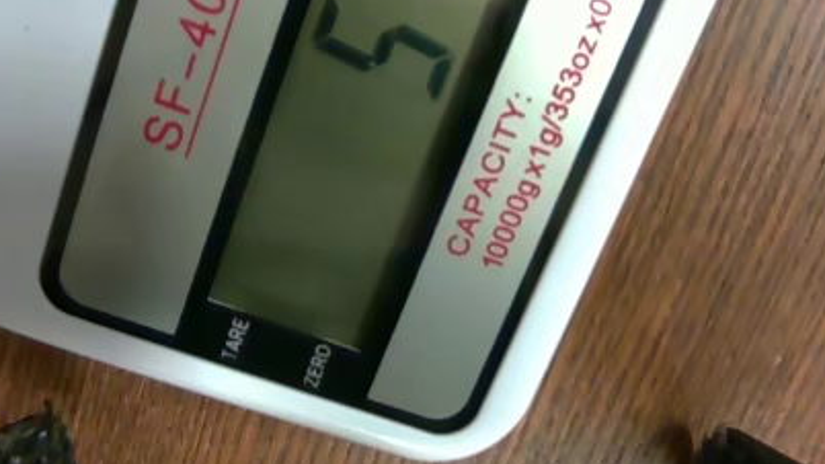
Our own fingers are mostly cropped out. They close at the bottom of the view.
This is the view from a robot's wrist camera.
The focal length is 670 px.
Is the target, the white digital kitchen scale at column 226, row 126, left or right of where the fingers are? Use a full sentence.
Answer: Relative to the gripper, the white digital kitchen scale is on the left.
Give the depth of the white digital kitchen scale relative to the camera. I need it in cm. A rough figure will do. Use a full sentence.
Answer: The image puts the white digital kitchen scale at a depth of 7 cm.
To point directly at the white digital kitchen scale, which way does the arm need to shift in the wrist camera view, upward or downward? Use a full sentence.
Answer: To be aimed dead at the white digital kitchen scale, I should move in my camera view up.
